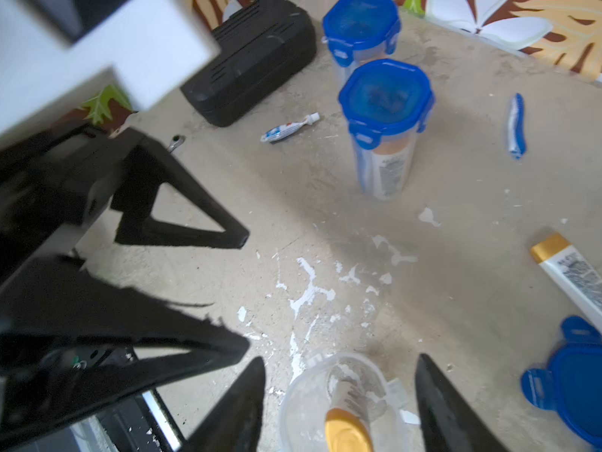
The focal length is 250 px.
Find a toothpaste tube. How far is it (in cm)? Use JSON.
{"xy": [288, 129], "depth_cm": 41.3}
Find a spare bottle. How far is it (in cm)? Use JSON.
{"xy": [589, 289], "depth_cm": 26.5}
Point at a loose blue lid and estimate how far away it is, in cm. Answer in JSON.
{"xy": [598, 396], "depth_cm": 24.9}
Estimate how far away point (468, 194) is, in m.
0.348
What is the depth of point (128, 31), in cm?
7.3
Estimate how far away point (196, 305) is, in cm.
34.3
